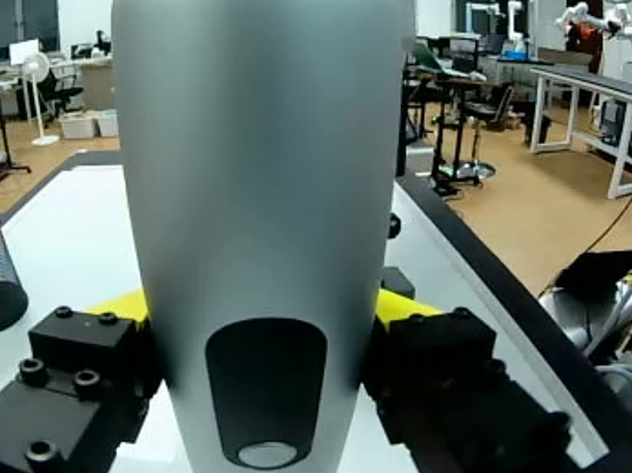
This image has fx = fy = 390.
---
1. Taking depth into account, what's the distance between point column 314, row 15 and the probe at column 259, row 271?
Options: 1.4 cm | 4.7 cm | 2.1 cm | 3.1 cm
4.7 cm
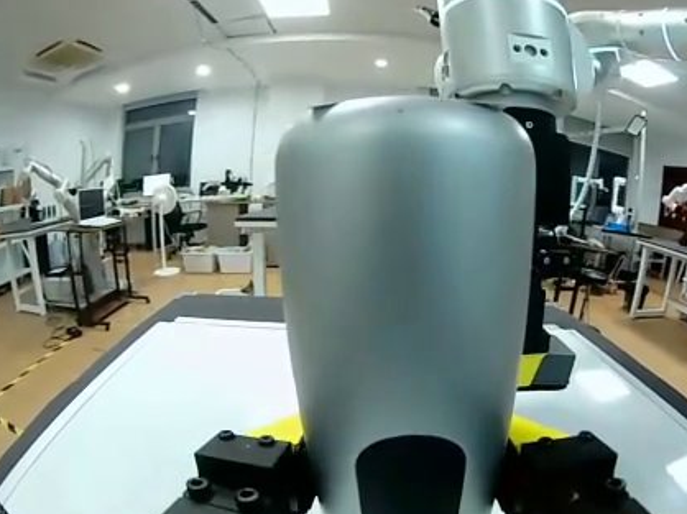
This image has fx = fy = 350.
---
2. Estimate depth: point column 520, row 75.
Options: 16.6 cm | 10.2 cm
16.6 cm
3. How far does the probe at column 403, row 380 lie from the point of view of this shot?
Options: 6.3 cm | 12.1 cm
6.3 cm
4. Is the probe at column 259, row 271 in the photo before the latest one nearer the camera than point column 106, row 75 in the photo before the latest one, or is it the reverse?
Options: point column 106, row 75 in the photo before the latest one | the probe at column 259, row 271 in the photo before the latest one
the probe at column 259, row 271 in the photo before the latest one
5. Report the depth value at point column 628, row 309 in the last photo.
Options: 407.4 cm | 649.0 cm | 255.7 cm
255.7 cm
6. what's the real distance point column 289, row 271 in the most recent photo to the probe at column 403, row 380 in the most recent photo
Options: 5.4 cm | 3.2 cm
3.2 cm
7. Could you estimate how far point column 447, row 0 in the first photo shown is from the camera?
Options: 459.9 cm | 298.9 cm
459.9 cm
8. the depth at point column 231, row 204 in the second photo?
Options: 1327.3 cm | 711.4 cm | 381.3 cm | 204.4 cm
381.3 cm
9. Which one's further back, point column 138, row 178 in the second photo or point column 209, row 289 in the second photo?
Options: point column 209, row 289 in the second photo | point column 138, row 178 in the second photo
point column 138, row 178 in the second photo
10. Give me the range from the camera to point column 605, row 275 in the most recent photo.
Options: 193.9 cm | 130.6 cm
193.9 cm
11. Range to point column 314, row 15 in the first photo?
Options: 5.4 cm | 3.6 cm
5.4 cm
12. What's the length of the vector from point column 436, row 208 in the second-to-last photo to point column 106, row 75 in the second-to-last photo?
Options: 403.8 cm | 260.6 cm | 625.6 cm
403.8 cm
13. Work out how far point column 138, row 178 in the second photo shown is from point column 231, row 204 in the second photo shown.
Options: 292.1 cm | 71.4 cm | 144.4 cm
292.1 cm
